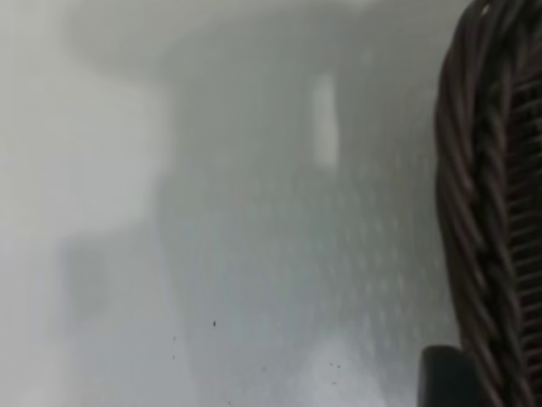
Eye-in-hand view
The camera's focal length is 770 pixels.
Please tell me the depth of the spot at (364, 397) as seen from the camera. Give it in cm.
29.7 centimeters
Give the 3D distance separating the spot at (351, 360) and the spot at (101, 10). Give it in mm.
156 millimeters
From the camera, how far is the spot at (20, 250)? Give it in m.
0.282 meters
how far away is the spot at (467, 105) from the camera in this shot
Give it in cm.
17.7 centimeters
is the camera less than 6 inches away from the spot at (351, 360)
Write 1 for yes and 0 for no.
0
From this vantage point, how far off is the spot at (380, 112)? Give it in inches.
11.3 inches
